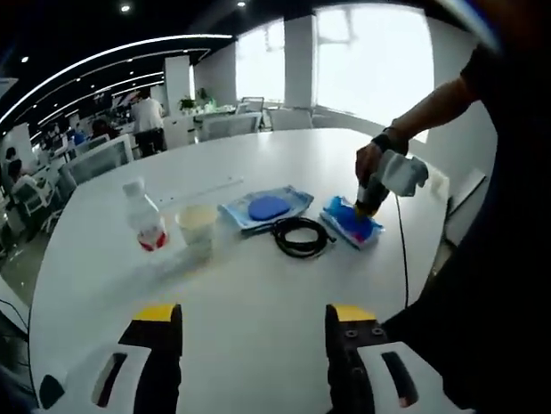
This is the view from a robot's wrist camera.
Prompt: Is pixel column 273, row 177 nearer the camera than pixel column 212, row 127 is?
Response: yep

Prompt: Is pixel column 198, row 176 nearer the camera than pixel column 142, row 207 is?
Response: nope

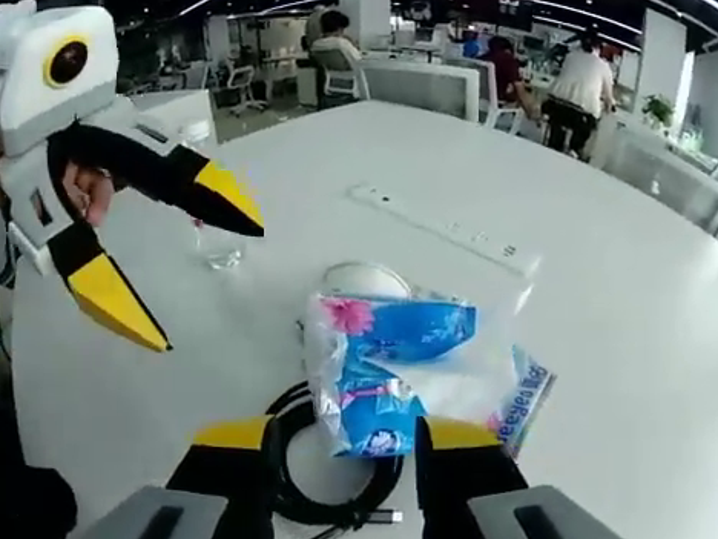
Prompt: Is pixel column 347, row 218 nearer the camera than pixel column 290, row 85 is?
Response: yep

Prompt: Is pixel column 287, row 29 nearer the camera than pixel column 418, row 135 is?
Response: nope

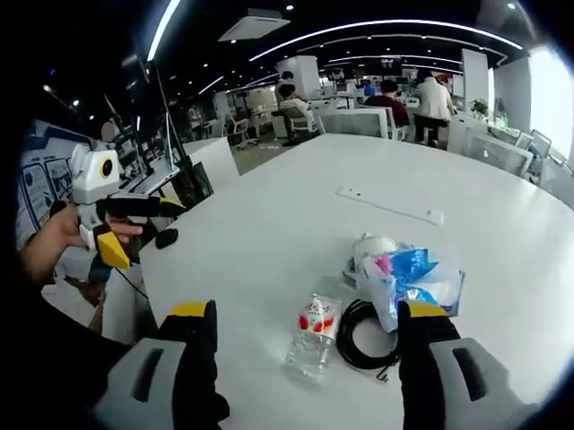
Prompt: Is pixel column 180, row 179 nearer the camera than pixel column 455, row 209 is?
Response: nope

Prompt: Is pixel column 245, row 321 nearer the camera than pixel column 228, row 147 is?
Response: yep

